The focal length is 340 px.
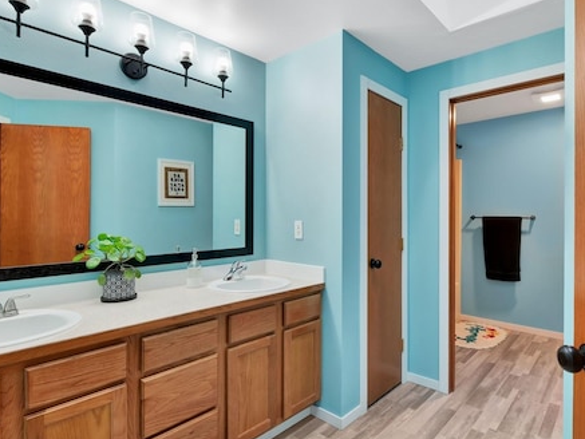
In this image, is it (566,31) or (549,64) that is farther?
(549,64)

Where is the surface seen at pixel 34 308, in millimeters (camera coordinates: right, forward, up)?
(-1128, 1648, -392)

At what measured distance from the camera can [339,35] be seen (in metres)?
2.04

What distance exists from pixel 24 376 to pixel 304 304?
4.17 ft

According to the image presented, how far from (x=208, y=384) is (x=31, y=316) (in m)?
0.79

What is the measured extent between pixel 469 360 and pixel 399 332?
2.90ft

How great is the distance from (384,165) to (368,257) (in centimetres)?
68

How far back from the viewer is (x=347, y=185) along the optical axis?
2074 millimetres

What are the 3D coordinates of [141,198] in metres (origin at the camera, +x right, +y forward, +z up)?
(-0.83, 2.02, 0.12)

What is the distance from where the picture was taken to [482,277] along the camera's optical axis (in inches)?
150

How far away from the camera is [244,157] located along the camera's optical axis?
243 centimetres

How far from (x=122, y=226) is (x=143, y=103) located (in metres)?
0.70

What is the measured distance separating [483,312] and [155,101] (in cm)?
396

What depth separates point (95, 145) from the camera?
1870mm

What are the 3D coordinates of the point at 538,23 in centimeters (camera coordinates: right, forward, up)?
(145, 182, 115)

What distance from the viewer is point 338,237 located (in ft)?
6.77

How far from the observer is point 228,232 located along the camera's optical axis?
2365mm

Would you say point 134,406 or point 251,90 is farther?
point 251,90

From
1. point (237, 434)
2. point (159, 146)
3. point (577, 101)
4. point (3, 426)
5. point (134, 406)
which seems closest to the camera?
point (577, 101)

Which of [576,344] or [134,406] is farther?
[134,406]

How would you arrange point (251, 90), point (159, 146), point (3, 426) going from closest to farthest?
point (3, 426), point (159, 146), point (251, 90)

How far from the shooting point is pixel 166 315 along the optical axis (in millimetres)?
1522

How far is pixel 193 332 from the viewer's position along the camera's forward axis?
1.61 metres
